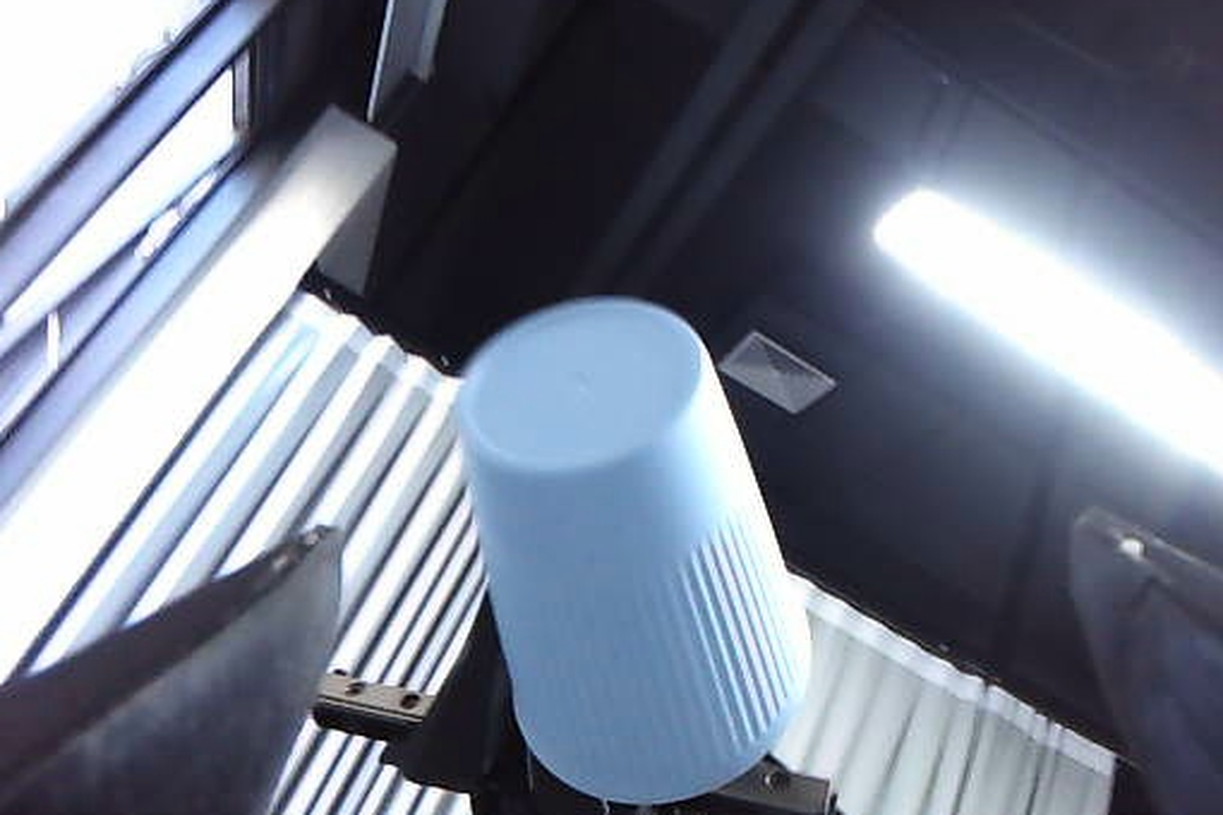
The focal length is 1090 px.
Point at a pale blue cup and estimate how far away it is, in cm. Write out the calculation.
Position in the image: (651, 619)
Edge pixels: (580, 300), (689, 794)
Apparent size = √((689 - 580)² + (794 - 300)²) = 506 px
True size ≈ 12.4 cm
Depth = focal length × true size / apparent size = 1090 × 12.4 / 506 = 26.7 cm
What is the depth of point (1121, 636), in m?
0.115
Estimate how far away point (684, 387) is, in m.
0.255
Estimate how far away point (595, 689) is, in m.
0.250
